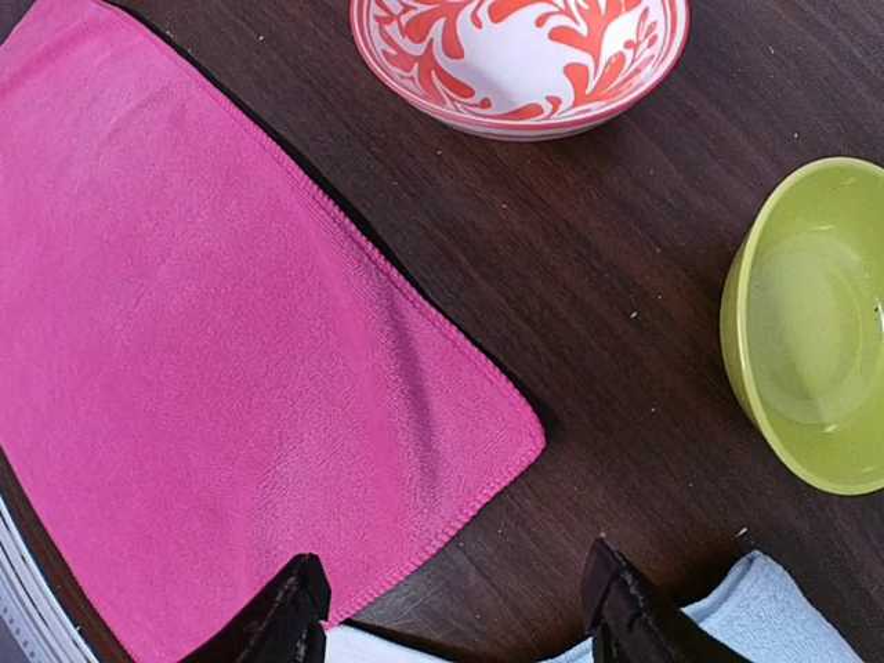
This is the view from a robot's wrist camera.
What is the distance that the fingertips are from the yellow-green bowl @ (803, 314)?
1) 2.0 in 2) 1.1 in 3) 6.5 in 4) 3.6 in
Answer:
3) 6.5 in
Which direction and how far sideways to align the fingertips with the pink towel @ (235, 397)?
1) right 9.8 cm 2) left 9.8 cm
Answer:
2) left 9.8 cm
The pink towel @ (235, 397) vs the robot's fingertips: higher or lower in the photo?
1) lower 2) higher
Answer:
2) higher
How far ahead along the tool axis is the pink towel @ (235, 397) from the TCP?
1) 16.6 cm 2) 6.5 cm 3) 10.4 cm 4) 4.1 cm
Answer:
3) 10.4 cm
